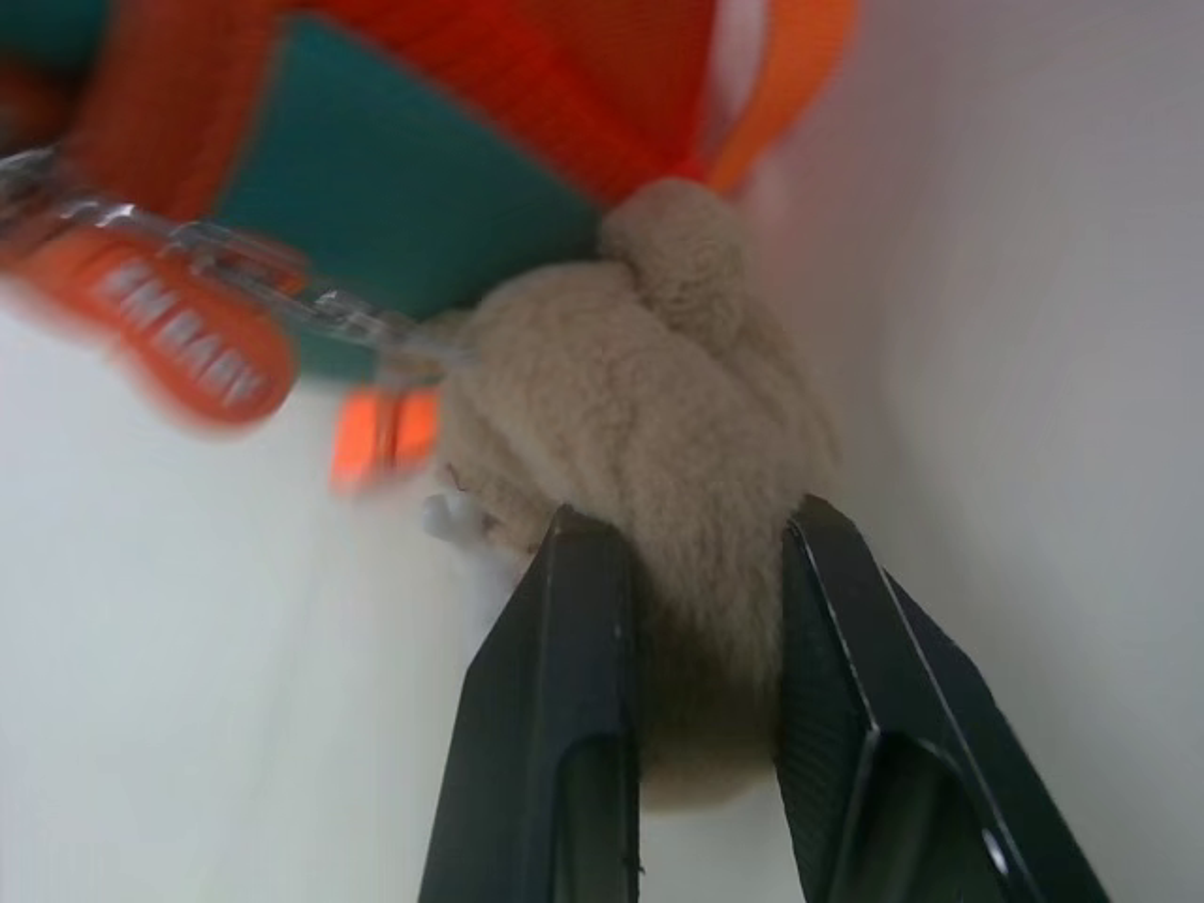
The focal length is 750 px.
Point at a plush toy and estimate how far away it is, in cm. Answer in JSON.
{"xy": [649, 441], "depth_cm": 7.9}
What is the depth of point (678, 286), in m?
0.093
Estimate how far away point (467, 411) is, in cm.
9.3
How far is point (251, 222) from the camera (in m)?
0.075
